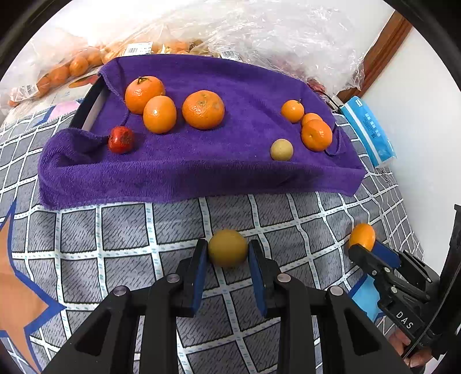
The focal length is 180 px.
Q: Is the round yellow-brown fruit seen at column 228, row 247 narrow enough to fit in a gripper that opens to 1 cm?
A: no
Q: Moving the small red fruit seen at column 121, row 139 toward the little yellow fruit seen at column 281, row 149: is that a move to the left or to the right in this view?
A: right
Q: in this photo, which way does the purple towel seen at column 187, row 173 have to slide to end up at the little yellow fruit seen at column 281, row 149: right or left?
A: right
